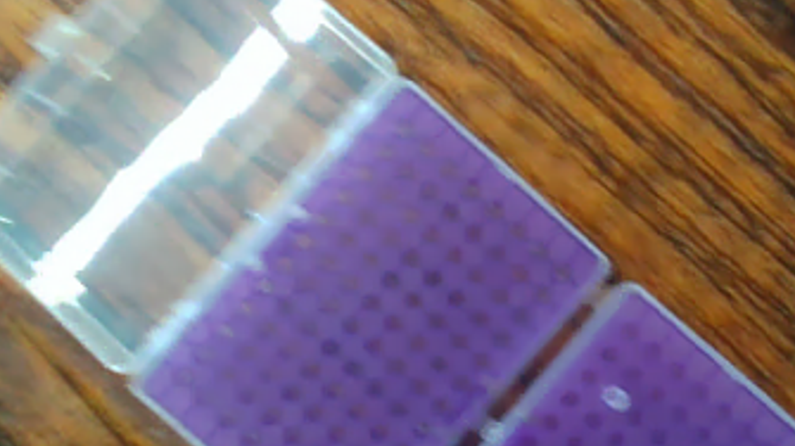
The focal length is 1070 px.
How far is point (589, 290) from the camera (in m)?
0.35
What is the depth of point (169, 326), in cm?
35.1
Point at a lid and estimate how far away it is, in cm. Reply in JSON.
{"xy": [205, 77], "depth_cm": 35.5}
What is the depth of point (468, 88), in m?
0.36
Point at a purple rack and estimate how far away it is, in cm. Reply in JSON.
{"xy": [352, 349], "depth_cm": 34.3}
